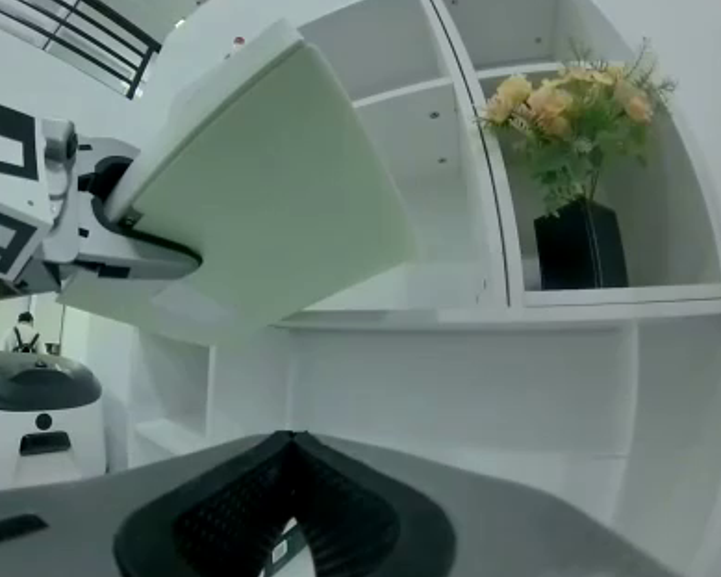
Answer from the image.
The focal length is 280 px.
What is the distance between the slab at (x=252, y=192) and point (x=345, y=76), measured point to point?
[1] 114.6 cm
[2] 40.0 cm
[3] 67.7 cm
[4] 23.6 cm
3
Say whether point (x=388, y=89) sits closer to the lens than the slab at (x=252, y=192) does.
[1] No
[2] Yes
1
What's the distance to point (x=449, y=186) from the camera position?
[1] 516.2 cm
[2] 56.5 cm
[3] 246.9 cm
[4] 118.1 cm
2
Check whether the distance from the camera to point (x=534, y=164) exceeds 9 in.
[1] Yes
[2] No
1
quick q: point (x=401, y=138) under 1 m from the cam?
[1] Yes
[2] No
1
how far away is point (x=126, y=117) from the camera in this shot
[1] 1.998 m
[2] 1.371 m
2
